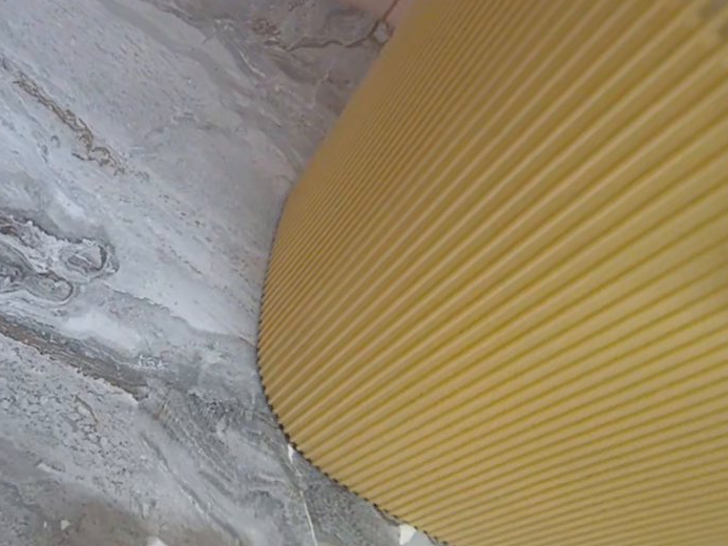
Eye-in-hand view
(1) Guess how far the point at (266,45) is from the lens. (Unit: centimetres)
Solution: ~47.6 centimetres
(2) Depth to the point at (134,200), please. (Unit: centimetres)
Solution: ~34.2 centimetres
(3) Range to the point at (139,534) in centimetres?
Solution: ~25.3 centimetres
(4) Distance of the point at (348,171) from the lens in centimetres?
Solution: ~32.0 centimetres
